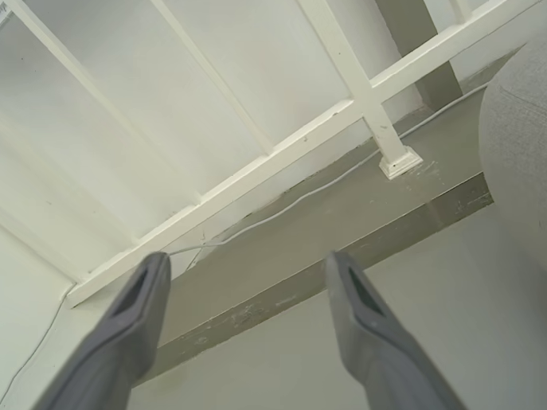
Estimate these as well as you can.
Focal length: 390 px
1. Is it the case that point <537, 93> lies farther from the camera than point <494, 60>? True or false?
false
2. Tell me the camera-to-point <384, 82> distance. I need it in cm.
The camera is 74.2 cm from point <384, 82>.
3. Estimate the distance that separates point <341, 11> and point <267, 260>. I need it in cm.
Best guess: 58.4 cm.
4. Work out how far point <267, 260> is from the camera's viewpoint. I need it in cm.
Approximately 86.8 cm.
